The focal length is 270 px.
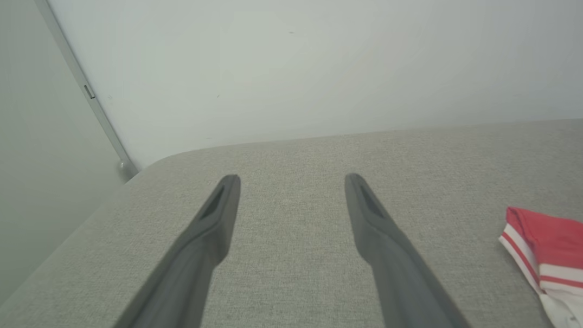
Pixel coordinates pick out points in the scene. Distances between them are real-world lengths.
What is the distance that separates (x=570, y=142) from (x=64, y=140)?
0.978 m

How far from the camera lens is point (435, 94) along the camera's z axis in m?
0.591

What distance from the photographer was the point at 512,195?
0.838 ft

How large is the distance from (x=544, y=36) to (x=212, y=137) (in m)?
0.799

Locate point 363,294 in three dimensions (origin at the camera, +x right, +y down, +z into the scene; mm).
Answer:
(56, 101, 204)

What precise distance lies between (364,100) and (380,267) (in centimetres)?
60.0

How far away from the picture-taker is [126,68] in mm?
681

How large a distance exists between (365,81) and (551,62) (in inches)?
15.32

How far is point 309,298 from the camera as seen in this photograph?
210mm

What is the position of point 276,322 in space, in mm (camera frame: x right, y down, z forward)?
(-11, 119, 199)

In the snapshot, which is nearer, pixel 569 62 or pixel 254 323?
pixel 254 323

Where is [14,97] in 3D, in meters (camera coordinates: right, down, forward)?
(-0.576, -0.139, 0.547)

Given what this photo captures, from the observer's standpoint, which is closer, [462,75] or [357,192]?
[357,192]

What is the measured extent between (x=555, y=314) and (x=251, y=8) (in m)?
0.640

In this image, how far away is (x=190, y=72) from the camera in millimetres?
660

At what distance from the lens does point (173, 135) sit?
77.4 cm

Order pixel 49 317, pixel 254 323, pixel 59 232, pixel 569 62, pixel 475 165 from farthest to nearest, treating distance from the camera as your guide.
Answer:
pixel 59 232 → pixel 569 62 → pixel 475 165 → pixel 49 317 → pixel 254 323

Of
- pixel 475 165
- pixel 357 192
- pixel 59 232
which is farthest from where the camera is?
pixel 59 232

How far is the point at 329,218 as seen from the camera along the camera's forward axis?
279 millimetres

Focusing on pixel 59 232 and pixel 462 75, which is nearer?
pixel 462 75

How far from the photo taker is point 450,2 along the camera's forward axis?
0.494 metres

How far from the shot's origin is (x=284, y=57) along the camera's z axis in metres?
0.603

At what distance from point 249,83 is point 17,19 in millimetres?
503
